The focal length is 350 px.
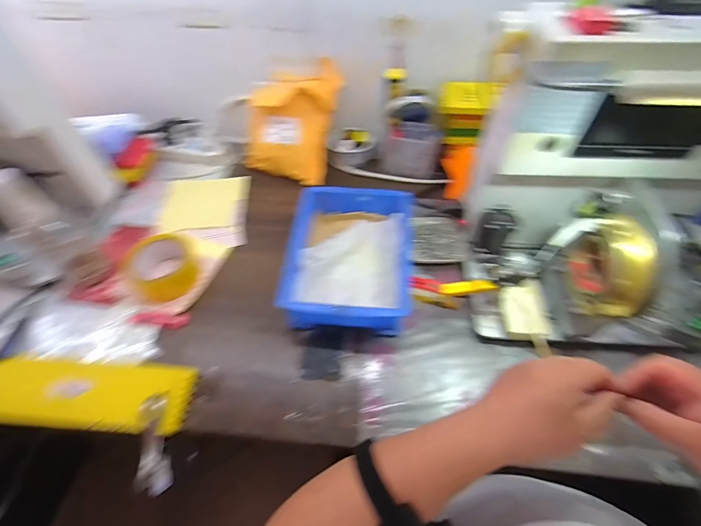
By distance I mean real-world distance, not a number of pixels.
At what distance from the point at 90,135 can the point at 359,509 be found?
0.727m

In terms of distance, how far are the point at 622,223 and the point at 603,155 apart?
0.271ft

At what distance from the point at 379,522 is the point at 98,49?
904 mm

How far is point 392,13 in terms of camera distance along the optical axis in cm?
58.9

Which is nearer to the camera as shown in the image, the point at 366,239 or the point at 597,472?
the point at 597,472

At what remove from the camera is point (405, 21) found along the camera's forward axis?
59.0 centimetres

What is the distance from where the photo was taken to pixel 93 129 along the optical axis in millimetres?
637

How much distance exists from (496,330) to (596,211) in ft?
0.630

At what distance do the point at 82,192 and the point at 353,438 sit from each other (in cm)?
62.9

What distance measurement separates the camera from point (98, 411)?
45.4cm

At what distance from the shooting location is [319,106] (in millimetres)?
657

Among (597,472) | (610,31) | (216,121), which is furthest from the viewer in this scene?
(216,121)

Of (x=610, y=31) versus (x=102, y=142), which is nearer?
(x=610, y=31)

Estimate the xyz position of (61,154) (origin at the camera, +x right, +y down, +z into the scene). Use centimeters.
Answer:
(-47.5, -17.9, 57.8)

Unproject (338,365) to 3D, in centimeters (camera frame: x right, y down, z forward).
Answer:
(-1.7, 14.6, 49.6)

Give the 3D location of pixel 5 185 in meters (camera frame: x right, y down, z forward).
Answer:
(-0.438, -0.099, 0.445)

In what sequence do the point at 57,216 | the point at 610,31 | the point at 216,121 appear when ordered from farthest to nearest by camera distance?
1. the point at 216,121
2. the point at 57,216
3. the point at 610,31

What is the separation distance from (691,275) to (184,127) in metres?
0.946

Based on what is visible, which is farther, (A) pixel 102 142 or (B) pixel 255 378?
(A) pixel 102 142

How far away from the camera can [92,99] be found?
72.1 cm

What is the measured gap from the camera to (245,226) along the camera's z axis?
649mm

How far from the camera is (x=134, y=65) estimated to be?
2.341 feet

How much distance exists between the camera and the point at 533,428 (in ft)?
0.933
